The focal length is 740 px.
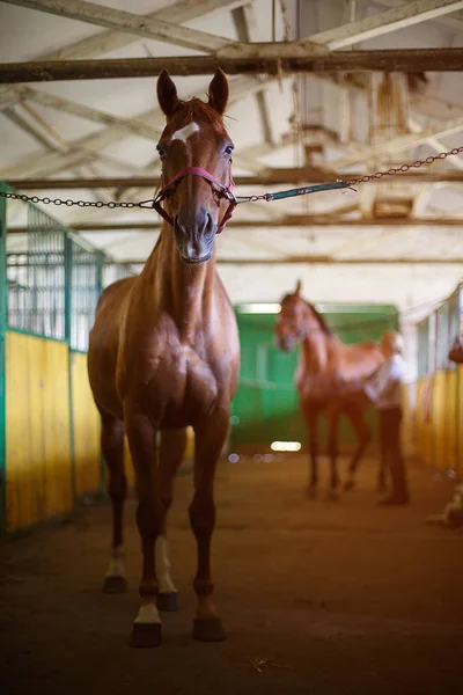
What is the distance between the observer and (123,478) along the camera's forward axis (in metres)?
4.50

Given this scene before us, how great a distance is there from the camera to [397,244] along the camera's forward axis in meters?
14.8

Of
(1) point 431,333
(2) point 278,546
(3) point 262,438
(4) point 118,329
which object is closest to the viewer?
(4) point 118,329

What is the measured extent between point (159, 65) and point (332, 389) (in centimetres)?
485

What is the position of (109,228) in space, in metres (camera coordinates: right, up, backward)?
(-1.72, 1.67, -10.38)

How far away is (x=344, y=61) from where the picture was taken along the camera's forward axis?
5.12 meters

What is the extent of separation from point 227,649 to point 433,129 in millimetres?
6598

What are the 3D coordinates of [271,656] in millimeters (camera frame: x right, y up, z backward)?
(157, -1210, -2889)

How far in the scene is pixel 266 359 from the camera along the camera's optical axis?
15.4m

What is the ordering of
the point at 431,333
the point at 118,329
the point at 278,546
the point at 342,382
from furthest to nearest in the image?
the point at 431,333 > the point at 342,382 > the point at 278,546 > the point at 118,329

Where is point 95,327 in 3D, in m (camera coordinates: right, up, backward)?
(-0.84, 0.13, -4.56)

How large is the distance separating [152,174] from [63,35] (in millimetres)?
3962

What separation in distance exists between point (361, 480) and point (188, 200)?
27.6 ft

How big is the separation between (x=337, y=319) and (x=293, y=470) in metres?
4.55

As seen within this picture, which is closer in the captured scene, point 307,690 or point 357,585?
point 307,690

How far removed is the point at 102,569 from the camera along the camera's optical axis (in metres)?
4.59

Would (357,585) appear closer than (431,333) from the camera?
Yes

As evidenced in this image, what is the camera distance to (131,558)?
488 centimetres

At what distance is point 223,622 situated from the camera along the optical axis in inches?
133

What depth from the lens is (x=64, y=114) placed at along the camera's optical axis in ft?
28.2

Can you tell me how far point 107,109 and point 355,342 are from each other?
8076 mm

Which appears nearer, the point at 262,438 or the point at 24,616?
the point at 24,616

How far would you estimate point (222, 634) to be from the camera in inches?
123
